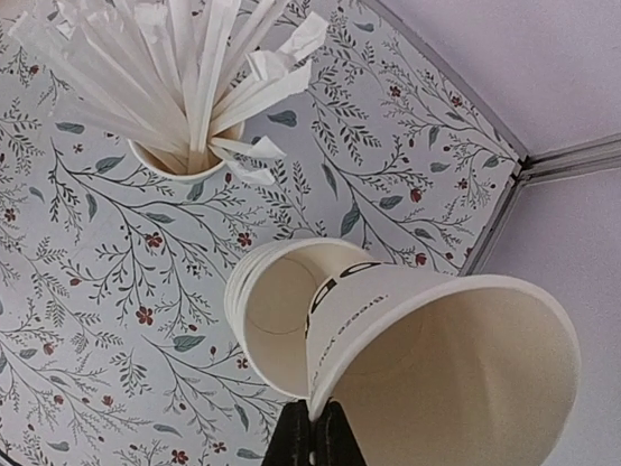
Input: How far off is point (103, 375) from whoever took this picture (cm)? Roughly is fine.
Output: approx. 33cm
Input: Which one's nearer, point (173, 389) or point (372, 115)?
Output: point (173, 389)
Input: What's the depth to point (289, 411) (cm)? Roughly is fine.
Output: approx. 9cm
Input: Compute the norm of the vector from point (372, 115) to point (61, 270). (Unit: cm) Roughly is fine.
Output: approx. 38cm
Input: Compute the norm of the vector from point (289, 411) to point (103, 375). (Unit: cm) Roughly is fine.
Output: approx. 34cm
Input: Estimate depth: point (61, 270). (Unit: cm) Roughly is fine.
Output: approx. 32cm
